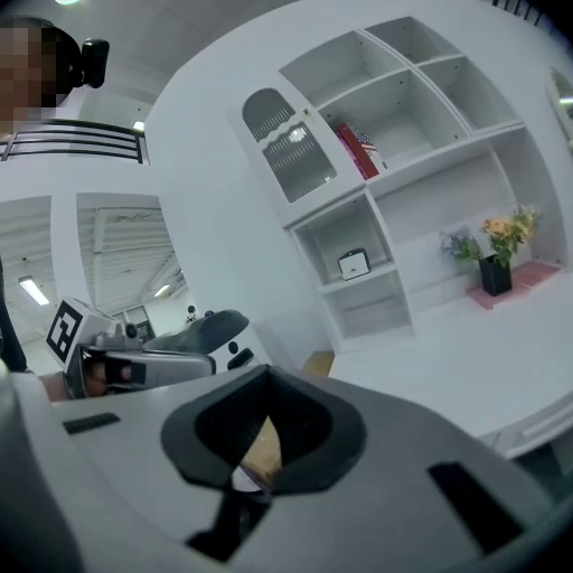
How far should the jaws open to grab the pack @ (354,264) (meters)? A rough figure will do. 0.09 metres
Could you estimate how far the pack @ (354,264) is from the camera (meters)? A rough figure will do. 0.51 metres
